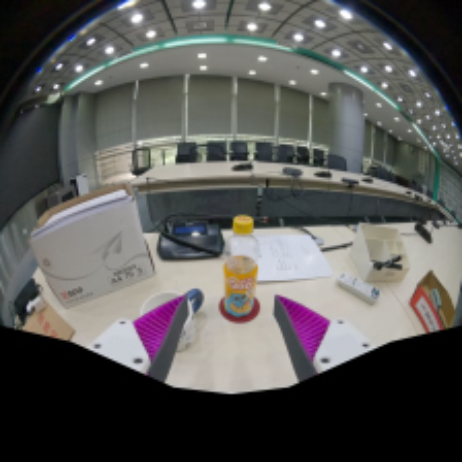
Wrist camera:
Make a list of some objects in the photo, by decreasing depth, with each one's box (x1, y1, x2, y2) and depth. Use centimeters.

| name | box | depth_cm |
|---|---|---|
| black office chair | [314, 148, 324, 167] | 533.6 |
| black office chair | [295, 146, 309, 165] | 516.0 |
| black office chair | [276, 144, 295, 163] | 478.0 |
| black office chair | [231, 140, 250, 161] | 457.2 |
| black office chair | [254, 142, 272, 163] | 450.6 |
| black office chair | [206, 140, 227, 161] | 414.1 |
| black office chair | [175, 142, 198, 163] | 402.6 |
| black office chair | [132, 148, 151, 175] | 402.4 |
| black office chair | [328, 155, 346, 171] | 286.2 |
| white paper sheet | [256, 235, 332, 283] | 51.9 |
| white storage box | [351, 223, 410, 283] | 44.4 |
| red round coaster | [219, 297, 260, 324] | 36.0 |
| white power strip | [338, 274, 380, 303] | 34.0 |
| orange juice bottle | [225, 214, 260, 318] | 26.6 |
| white mug | [140, 293, 196, 351] | 26.5 |

